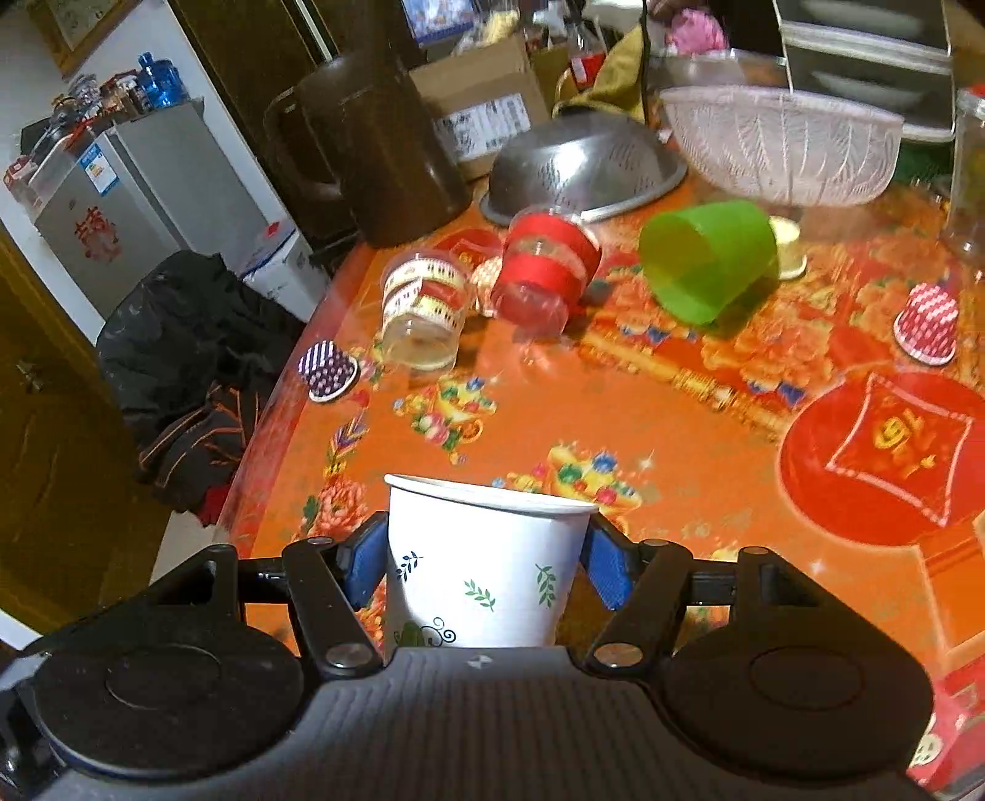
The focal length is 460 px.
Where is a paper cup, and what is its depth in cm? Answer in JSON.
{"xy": [486, 573], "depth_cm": 10.3}
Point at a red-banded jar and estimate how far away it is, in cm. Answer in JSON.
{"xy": [545, 274], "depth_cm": 27.1}
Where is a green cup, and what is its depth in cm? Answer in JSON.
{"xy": [707, 264], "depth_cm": 23.0}
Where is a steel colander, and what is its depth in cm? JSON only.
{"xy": [582, 166], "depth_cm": 39.7}
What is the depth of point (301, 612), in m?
0.067
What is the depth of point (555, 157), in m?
0.405
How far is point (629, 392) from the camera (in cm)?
25.6
